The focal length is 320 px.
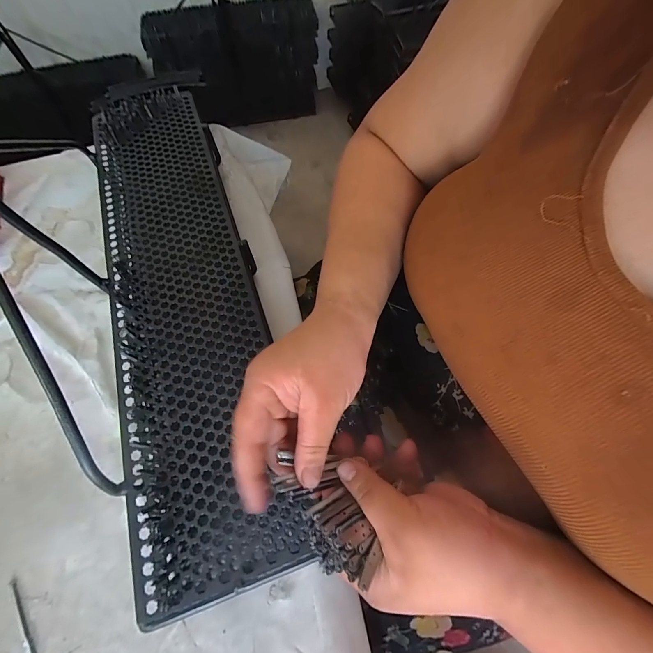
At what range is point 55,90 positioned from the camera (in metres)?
1.19

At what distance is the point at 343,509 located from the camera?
0.689 feet

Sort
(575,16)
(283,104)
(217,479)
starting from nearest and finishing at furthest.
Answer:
(575,16) < (217,479) < (283,104)

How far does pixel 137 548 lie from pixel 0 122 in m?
1.72

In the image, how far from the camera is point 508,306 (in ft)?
0.63

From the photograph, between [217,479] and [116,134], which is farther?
[116,134]

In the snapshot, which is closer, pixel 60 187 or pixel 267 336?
pixel 267 336

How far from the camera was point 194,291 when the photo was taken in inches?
13.23

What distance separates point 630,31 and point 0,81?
172.5cm

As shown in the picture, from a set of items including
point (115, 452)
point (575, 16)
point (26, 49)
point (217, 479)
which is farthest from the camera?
point (26, 49)

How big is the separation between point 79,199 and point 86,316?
0.675 feet

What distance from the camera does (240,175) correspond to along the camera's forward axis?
1.713 feet

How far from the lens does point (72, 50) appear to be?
1.09 meters

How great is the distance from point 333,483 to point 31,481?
31.8cm

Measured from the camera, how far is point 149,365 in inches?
11.86

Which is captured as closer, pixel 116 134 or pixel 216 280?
pixel 216 280

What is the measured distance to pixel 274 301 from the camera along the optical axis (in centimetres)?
41.4

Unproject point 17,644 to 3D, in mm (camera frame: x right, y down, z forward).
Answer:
(-262, 270, 273)

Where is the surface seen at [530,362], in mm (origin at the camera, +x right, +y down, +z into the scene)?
(117, 21, 186)

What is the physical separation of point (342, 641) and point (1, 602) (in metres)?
0.30

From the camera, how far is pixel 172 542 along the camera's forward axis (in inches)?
9.61

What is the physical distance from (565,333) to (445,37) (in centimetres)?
24.5

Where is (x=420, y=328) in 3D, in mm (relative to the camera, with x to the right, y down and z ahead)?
(84, 2, 289)
